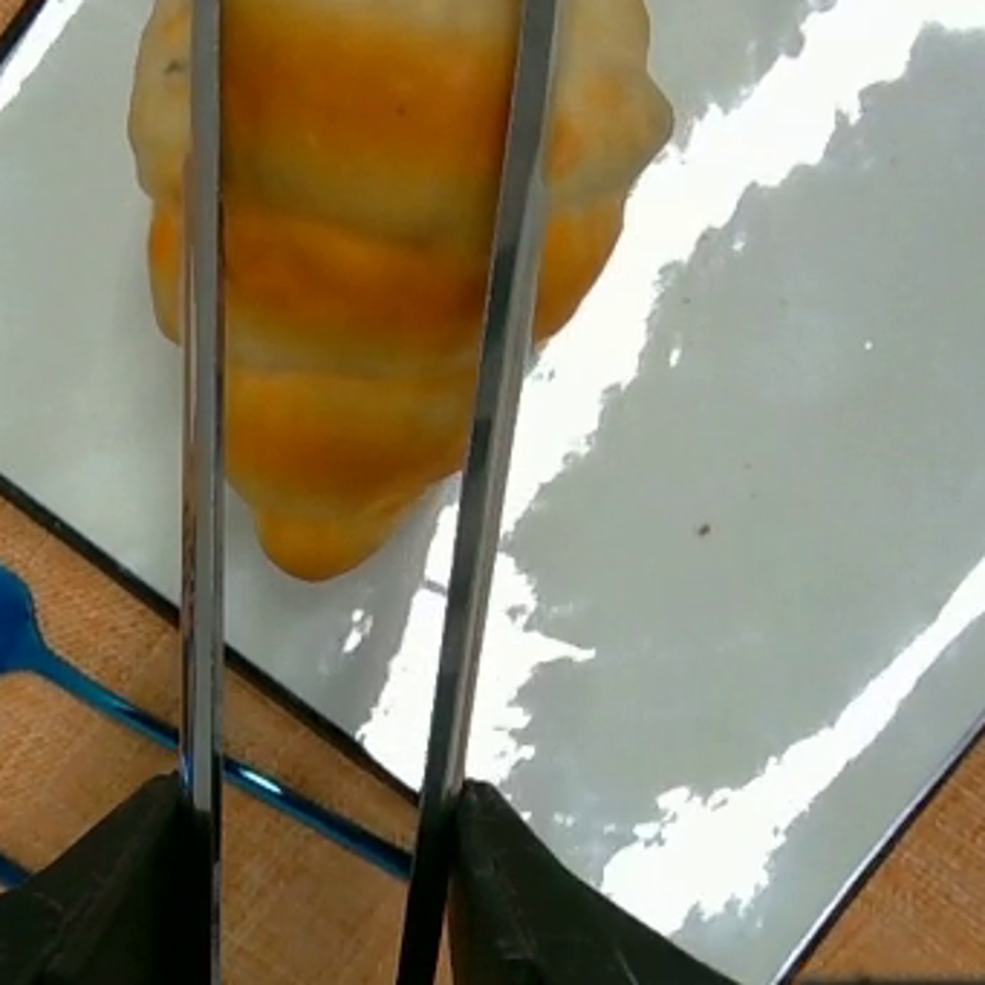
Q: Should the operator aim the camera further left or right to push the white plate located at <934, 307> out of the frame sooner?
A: left
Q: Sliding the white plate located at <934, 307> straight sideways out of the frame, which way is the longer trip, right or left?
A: left
